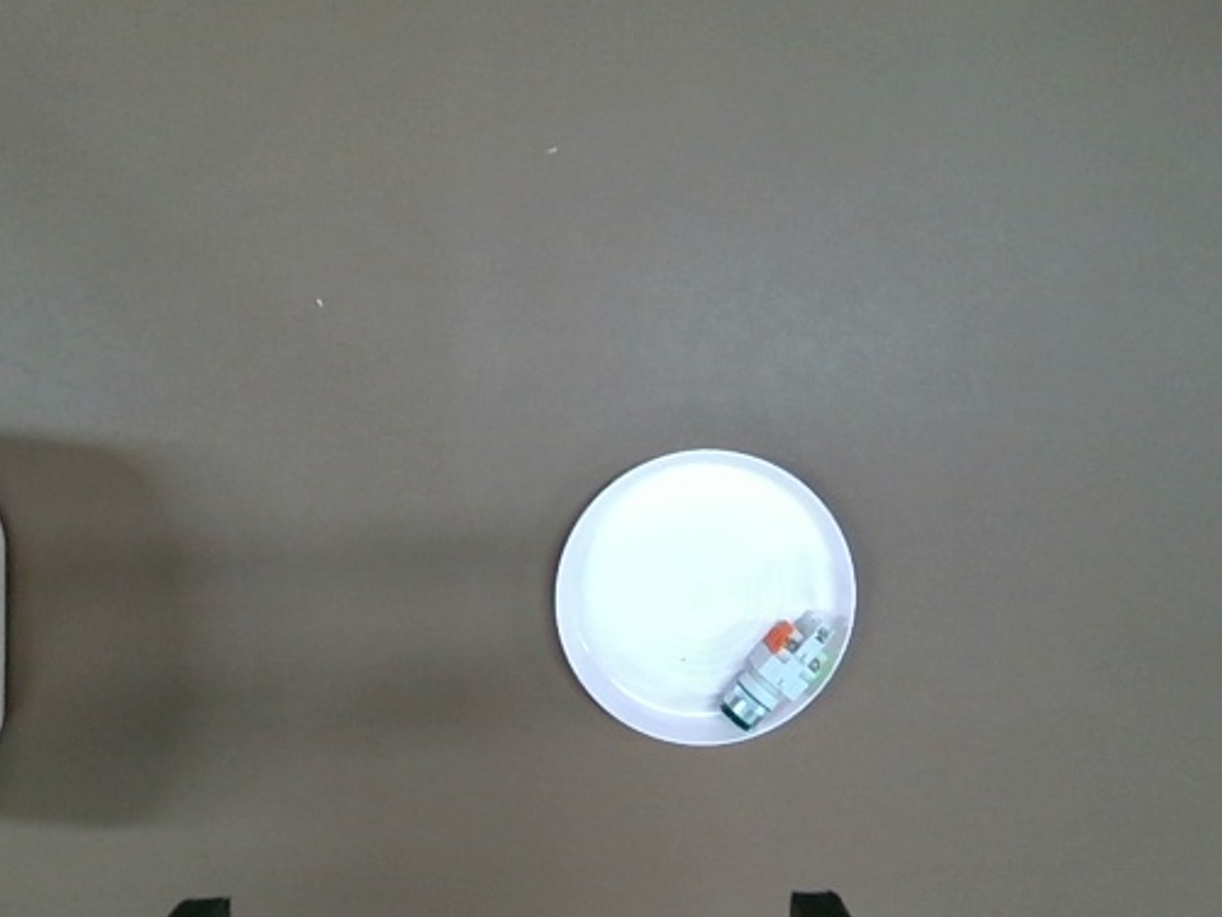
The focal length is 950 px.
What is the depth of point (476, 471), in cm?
59.0
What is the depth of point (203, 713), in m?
0.615
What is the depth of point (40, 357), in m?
0.585
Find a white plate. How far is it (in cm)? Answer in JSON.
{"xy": [706, 547], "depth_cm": 59.1}
